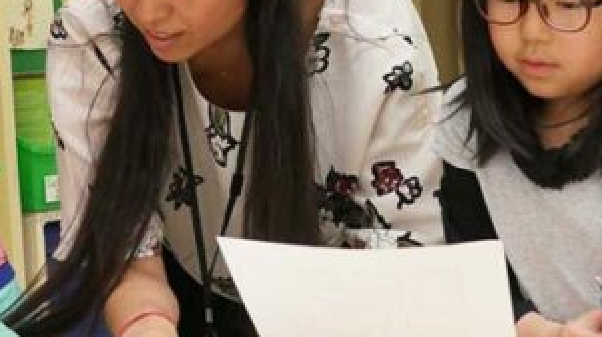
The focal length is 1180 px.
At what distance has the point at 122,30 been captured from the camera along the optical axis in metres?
1.36

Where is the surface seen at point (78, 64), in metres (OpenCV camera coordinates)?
(-0.27, -0.13, 1.41)

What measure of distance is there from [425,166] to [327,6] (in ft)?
0.71

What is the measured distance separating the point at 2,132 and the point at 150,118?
81 cm

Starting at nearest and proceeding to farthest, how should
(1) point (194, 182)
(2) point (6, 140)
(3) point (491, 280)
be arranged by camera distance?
(3) point (491, 280) → (1) point (194, 182) → (2) point (6, 140)

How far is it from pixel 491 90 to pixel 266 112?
0.25 meters

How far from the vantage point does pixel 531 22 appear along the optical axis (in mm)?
1113

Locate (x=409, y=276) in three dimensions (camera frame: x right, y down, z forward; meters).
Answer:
(0.08, 0.08, 0.86)

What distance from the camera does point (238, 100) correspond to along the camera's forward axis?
142cm

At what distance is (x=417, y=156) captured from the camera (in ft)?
4.45

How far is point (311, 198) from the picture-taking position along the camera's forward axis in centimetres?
131

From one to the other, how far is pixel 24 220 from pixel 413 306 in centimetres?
148

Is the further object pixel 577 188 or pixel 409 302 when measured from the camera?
pixel 577 188

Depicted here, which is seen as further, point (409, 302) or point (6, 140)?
point (6, 140)

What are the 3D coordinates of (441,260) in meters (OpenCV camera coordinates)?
(0.10, 0.06, 0.84)

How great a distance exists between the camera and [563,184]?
121 cm

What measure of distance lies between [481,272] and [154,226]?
65 cm

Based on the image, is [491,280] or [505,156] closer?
[491,280]

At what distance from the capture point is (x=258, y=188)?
1315 millimetres

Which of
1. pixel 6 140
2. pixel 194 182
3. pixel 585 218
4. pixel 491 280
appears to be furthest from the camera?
pixel 6 140

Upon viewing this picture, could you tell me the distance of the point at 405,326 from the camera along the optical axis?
880mm

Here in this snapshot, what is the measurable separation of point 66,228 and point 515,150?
1.83 ft

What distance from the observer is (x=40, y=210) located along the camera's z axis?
2214 millimetres
